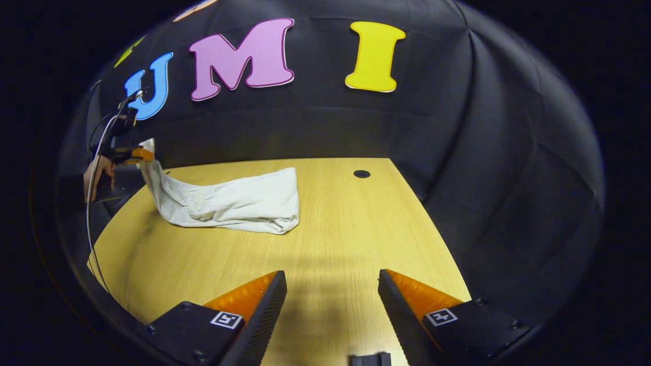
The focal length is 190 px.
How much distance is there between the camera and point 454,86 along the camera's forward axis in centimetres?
42.9

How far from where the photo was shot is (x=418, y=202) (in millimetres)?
444

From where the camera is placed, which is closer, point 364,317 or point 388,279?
point 388,279

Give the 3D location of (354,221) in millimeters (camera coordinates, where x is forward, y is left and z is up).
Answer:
(398, -66, -96)

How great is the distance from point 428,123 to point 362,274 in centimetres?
59.1

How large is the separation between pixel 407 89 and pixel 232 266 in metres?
0.709

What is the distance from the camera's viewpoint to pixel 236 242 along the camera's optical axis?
343 mm

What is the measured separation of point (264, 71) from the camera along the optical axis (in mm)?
432

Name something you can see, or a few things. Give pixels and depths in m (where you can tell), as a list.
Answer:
- trousers (232,206): 0.403 m
- table (335,242): 0.344 m
- cable (87,214)
- black cloth wall (479,127): 0.416 m

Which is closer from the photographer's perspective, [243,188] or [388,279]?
[388,279]

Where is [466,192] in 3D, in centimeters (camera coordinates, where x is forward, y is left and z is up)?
(50.7, -49.2, -2.9)

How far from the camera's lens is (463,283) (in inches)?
8.54

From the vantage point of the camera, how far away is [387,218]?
0.399 meters

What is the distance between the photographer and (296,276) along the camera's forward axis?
277 mm

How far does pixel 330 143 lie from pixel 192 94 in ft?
1.807

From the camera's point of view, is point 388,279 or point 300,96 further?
point 300,96

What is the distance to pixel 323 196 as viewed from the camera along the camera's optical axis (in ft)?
1.574

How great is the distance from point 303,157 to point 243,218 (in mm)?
367
